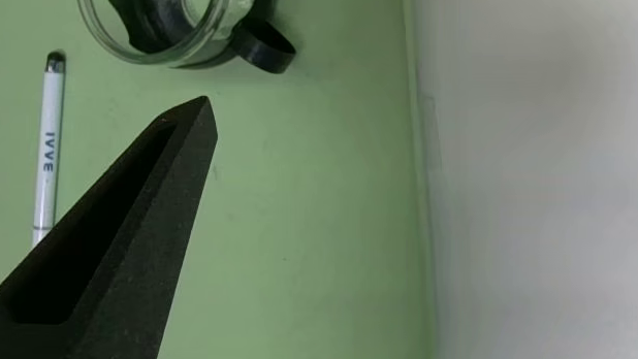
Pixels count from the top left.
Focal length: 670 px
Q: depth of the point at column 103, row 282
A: 82 millimeters or so.
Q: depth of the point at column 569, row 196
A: 260 millimeters or so.
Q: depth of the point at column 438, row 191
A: 285 millimeters or so.
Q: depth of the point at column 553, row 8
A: 258 millimeters or so.
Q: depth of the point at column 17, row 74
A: 386 millimeters or so.
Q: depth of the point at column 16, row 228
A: 394 millimeters or so.
